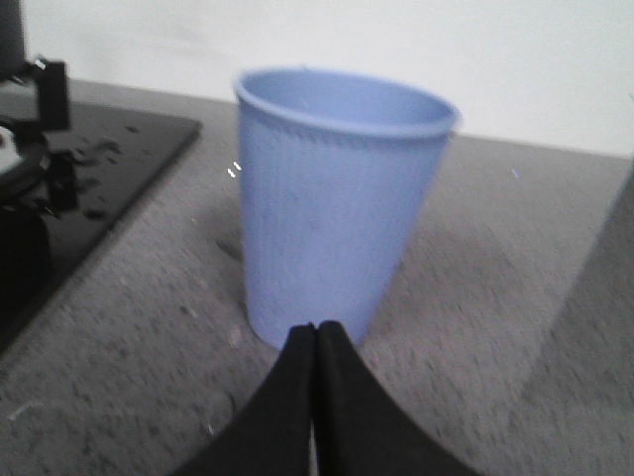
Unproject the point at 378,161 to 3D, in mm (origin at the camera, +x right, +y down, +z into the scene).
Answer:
(21, -21, 160)

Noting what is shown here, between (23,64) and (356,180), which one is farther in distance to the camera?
(23,64)

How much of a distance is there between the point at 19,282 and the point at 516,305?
0.250 meters

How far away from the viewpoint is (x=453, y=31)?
498mm

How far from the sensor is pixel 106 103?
1.489 feet

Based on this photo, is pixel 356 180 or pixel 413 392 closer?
pixel 356 180

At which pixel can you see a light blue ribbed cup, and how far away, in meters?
(337, 198), 0.165 meters

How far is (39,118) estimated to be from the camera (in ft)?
1.112

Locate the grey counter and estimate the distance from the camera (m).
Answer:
[130, 377], 0.184 m

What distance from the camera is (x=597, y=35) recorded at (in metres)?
0.503

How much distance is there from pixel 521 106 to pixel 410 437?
1.767 feet

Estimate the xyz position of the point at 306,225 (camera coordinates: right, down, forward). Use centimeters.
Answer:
(-0.3, 0.0, 17.3)

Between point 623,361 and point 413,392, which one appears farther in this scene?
point 623,361

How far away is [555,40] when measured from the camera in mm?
505

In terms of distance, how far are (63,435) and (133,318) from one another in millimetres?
59

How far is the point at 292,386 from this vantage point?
84 millimetres

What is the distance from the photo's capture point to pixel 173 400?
17.9 cm

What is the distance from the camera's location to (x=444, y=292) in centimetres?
27.2

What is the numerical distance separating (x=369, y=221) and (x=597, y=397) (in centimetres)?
13.7
